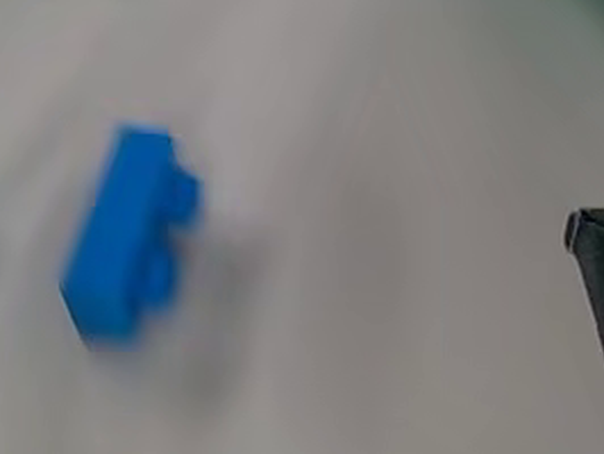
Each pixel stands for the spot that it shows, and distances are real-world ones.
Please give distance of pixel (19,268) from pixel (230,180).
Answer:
0.040 m.
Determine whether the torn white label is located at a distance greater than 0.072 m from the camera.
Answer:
I can't spot any torn white label.
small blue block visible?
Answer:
Yep.
